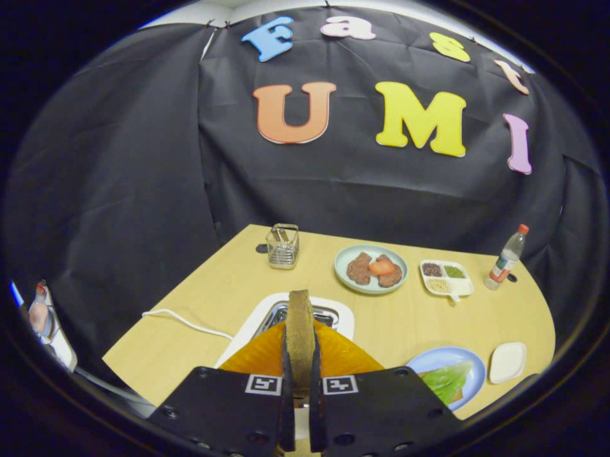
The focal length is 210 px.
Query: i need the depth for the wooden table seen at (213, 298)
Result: about 439 mm
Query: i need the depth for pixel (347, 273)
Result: about 522 mm
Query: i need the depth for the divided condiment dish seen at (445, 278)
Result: about 463 mm
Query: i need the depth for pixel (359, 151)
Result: about 693 mm
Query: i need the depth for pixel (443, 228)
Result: about 713 mm
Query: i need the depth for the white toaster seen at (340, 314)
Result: about 223 mm
